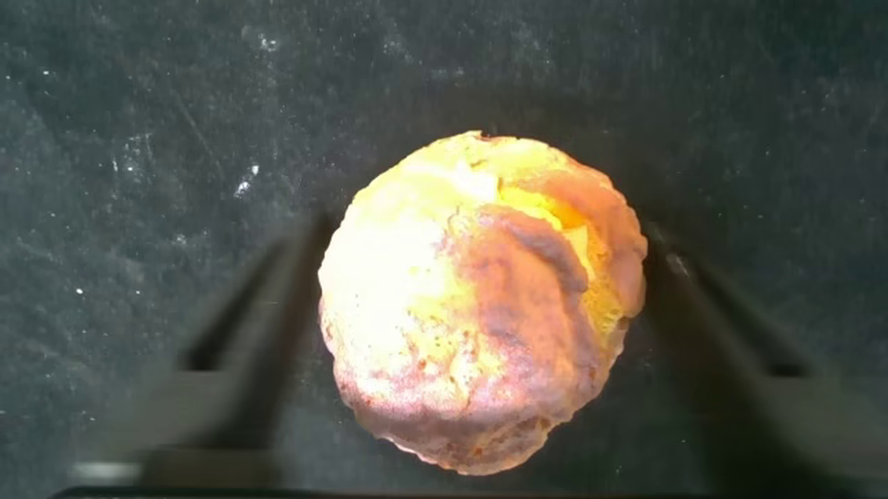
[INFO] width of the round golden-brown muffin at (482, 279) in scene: 60 mm
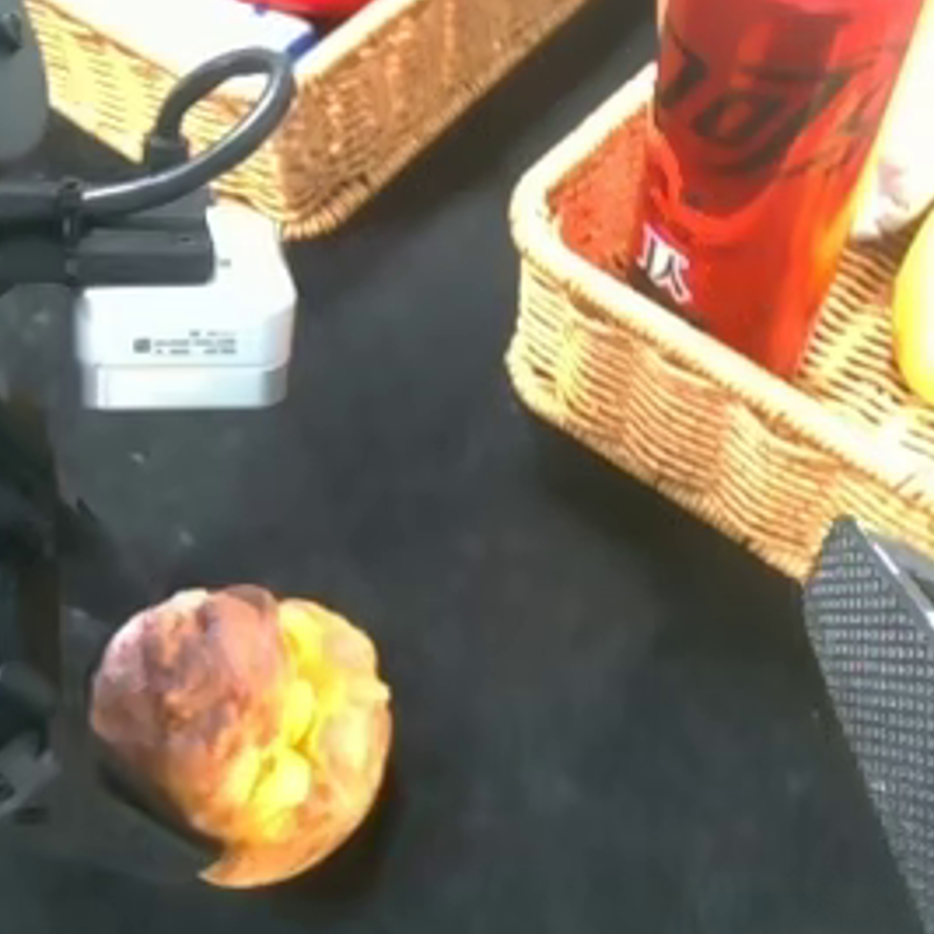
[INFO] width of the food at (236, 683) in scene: 64 mm
